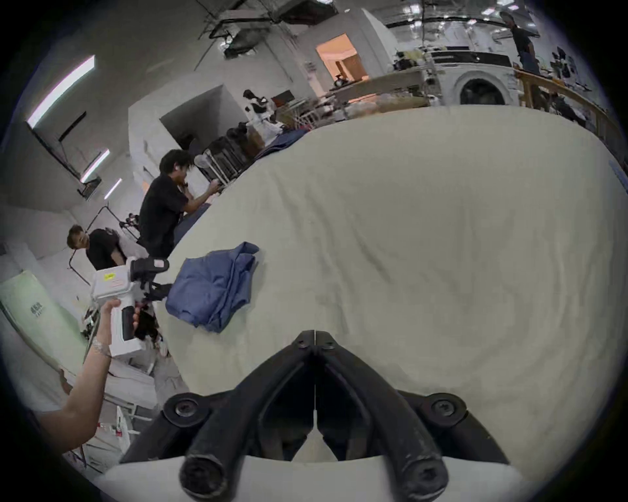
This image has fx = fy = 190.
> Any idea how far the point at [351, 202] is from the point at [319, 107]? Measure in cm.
389.6 centimeters.
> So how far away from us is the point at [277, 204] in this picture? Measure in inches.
17.9 inches.
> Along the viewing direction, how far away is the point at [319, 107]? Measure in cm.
303.0 centimeters.
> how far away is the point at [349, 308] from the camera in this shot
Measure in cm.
20.7 centimeters.
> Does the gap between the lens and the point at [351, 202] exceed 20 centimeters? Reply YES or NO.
YES.
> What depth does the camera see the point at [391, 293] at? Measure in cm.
19.4 centimeters.
